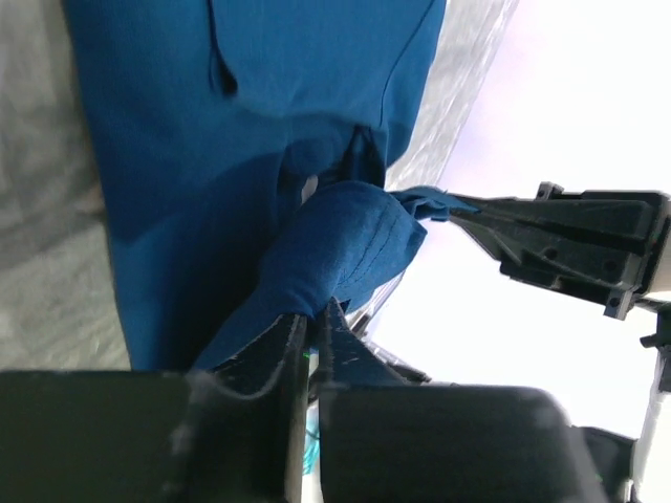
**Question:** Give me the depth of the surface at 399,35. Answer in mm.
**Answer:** 215 mm

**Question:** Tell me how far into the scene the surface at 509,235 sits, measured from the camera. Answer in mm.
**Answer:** 273 mm

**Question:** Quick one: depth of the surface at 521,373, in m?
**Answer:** 0.836 m

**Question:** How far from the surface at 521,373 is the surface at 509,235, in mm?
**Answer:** 674 mm

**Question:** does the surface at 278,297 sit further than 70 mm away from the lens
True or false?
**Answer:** True

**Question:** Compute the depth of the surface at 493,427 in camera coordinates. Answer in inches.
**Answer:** 1.2 in

